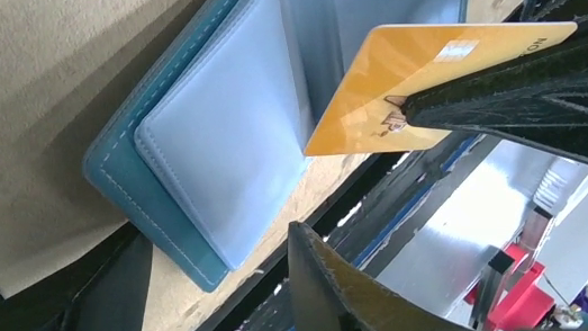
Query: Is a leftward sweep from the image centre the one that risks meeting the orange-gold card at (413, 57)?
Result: no
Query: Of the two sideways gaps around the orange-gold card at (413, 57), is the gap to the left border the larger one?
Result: yes
